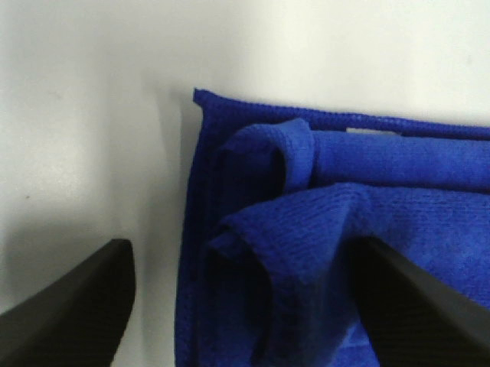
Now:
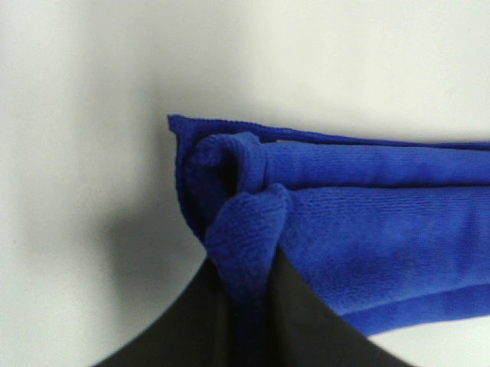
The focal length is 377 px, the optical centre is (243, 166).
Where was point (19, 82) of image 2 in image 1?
out of view
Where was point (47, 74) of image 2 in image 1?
out of view
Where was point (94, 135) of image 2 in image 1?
out of view
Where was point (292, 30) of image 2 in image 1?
out of view
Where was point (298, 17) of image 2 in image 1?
out of view
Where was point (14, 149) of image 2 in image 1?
out of view
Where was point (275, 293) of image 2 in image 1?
on the gripper
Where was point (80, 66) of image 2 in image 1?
out of view
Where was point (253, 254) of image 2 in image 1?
on the gripper
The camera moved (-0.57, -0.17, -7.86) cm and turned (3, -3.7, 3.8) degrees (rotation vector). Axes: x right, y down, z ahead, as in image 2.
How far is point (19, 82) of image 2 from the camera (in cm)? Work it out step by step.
In image 1: out of view, so can't triangulate
Estimated depth ≈ 17.4 cm
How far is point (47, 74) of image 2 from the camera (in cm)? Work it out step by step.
In image 1: out of view, so can't triangulate
Estimated depth ≈ 17.7 cm
